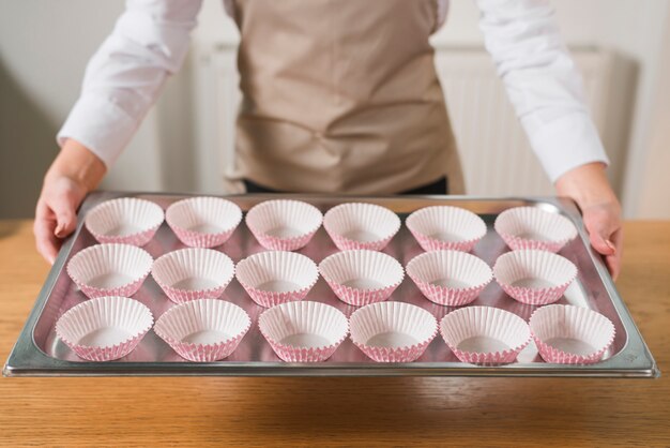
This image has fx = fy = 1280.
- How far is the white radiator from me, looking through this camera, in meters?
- Roughly 2.15 m.
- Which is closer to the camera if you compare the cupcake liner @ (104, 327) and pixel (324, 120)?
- The cupcake liner @ (104, 327).
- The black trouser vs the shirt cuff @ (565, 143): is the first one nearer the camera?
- No.
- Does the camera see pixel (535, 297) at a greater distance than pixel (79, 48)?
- No.
